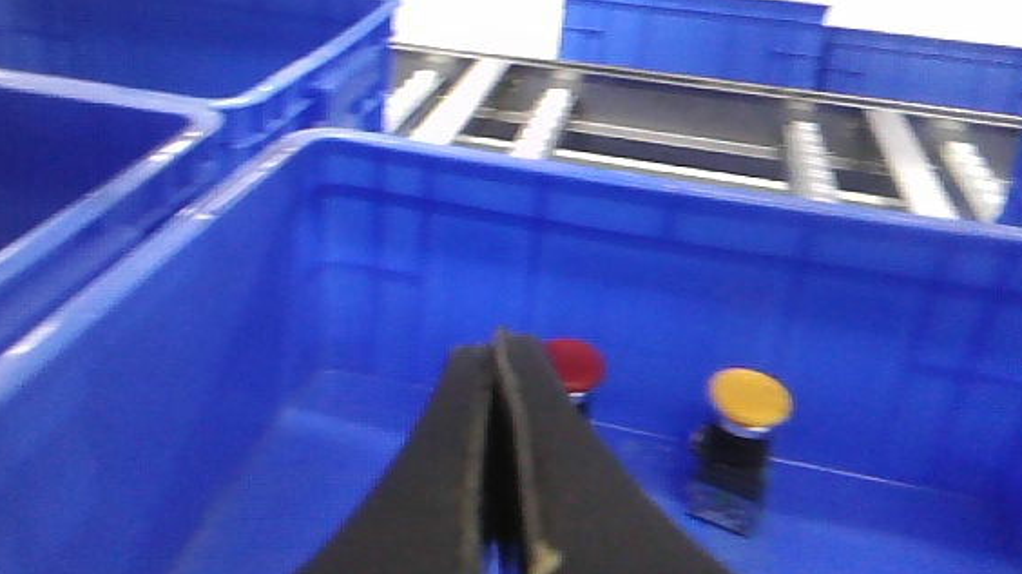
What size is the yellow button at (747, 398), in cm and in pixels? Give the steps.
Physical size ≈ 3.7 cm
Endpoints: (711, 398), (790, 398)
Size in the image = 790 - 711 = 79 px
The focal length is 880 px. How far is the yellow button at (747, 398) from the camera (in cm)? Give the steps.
Depth = focal length × physical size / size in the image = 880 × 3.7 / 79 = 41.2 cm
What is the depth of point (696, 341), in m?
0.467
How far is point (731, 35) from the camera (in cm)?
115.6
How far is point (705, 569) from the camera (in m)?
0.067
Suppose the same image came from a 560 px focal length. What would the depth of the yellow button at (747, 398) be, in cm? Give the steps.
Depth = focal length × physical size / size in the image = 560 × 3.7 / 79 = 26.2 cm
